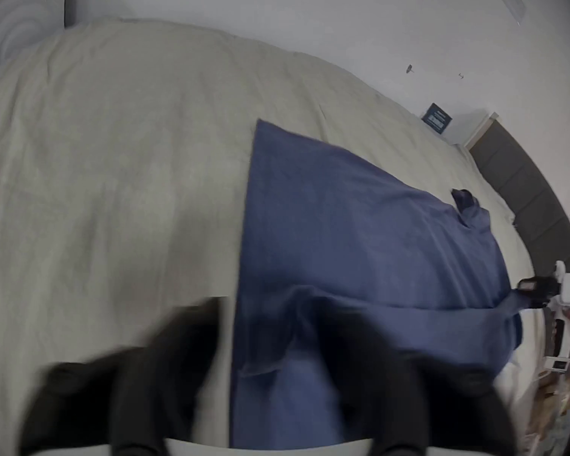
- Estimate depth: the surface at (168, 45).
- roughly 31.1 centimeters
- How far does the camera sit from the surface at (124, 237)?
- roughly 12.8 centimeters
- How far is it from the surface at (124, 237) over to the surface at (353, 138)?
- roughly 34.8 centimeters
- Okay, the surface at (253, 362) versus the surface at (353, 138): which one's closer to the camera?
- the surface at (253, 362)
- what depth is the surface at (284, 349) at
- roughly 12.4 centimeters
